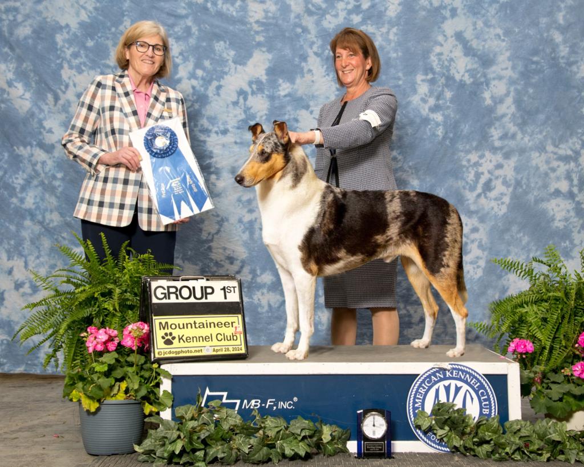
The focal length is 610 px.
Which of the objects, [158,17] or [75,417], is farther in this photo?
[158,17]

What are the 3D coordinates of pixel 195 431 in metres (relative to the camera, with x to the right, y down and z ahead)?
(-0.41, 0.85, 2.61)

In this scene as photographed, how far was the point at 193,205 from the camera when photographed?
3316 mm

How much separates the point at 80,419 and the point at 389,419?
1.41 metres

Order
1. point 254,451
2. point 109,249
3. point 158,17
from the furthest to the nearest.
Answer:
1. point 158,17
2. point 109,249
3. point 254,451

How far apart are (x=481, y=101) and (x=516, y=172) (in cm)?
59

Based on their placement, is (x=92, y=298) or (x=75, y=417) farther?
(x=75, y=417)

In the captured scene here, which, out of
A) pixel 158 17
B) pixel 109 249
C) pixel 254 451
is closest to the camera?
pixel 254 451

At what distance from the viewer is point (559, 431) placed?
8.80 feet

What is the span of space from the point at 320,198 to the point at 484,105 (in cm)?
218

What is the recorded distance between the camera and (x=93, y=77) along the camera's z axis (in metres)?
4.42

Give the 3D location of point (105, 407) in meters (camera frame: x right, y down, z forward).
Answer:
(-0.83, 0.78, 2.71)

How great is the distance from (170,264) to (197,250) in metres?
1.18

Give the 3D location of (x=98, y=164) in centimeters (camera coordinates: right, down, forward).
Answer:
(-104, -37, 328)

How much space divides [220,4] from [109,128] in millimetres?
1648

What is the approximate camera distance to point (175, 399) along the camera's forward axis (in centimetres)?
273

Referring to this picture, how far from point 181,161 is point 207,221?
4.11 ft

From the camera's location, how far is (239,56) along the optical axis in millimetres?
4527

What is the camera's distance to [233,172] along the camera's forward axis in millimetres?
4566

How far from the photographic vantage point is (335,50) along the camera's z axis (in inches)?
141

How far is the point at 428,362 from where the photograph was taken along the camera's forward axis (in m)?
2.77

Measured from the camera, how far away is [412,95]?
4512mm
